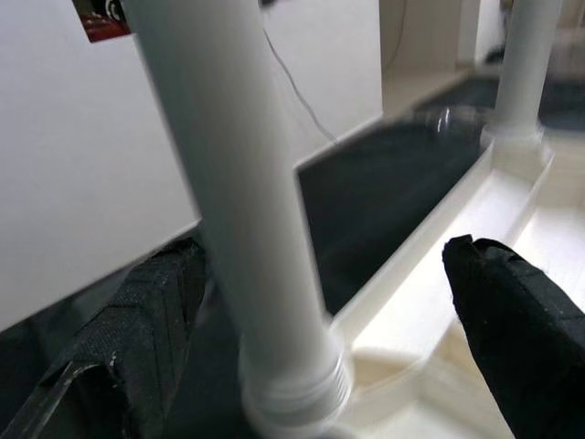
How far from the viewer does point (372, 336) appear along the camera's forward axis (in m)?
0.214

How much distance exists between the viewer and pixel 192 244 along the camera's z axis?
0.098 m

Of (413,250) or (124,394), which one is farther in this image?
(413,250)

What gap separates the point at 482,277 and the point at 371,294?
0.155 metres

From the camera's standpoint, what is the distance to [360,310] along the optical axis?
223 millimetres

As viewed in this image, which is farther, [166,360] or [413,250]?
[413,250]

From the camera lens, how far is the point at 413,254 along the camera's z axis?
26.5 cm

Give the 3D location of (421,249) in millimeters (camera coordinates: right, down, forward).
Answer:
(98, 29, 274)

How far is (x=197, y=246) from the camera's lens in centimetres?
9.7

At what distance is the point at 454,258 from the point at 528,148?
1.059 feet

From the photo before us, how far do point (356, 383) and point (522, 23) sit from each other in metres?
0.333

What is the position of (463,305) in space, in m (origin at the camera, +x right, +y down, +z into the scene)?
(0.043, 0.024, 0.091)

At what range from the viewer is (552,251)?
0.267 meters

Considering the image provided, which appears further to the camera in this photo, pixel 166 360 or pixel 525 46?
pixel 525 46

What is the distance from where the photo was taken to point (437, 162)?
0.420 metres

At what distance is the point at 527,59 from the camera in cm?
33.1

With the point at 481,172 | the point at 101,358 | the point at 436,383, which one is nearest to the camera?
the point at 101,358

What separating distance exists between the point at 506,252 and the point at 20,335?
13.68 inches

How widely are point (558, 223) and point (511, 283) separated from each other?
267mm

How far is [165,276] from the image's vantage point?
77mm

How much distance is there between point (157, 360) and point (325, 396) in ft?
0.372

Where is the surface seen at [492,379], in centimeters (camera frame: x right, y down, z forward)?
(4.4, 3.7, 8.0)

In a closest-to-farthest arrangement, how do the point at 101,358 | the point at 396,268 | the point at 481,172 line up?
the point at 101,358, the point at 396,268, the point at 481,172
